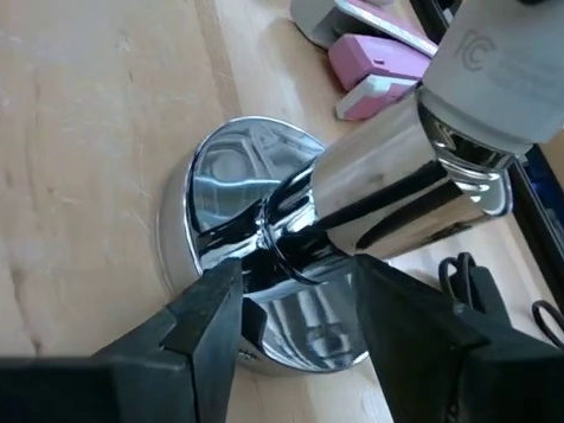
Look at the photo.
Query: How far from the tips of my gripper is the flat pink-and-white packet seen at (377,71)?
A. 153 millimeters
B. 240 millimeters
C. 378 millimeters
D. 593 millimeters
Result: A. 153 millimeters
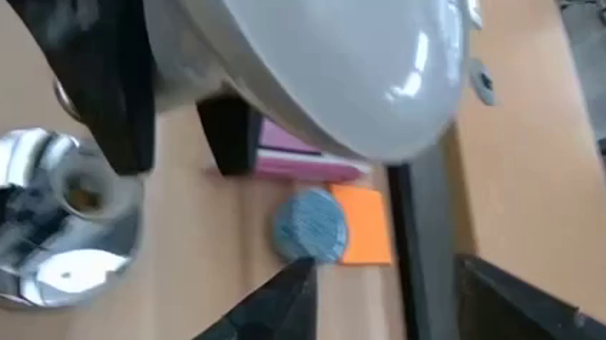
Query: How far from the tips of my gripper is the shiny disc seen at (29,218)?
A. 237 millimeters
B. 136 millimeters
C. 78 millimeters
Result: A. 237 millimeters
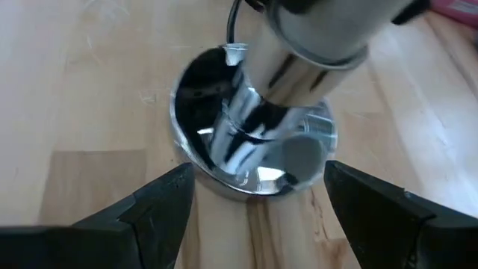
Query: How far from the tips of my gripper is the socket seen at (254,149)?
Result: 17 millimeters.
